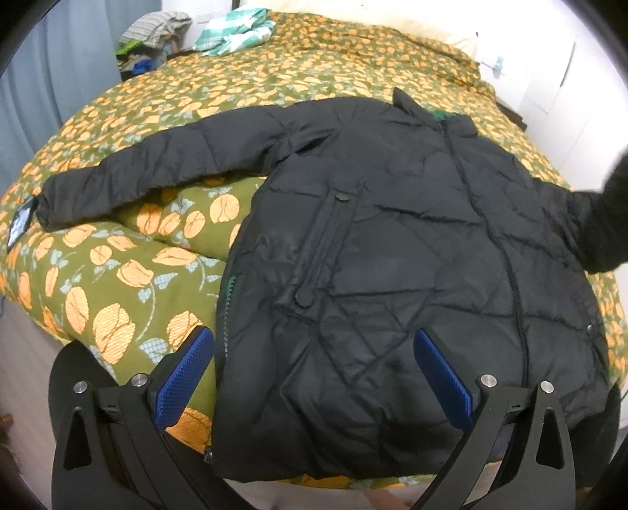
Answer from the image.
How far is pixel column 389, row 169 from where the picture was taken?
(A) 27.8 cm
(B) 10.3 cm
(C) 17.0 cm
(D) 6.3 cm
A
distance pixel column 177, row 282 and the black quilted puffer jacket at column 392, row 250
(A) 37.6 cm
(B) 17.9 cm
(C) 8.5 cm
B
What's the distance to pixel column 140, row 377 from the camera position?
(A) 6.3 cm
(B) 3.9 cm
A
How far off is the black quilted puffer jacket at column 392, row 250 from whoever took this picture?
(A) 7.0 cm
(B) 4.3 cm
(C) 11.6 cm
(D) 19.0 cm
D
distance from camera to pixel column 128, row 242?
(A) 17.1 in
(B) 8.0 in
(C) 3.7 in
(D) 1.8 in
B
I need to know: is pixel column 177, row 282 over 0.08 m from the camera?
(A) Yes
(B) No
A
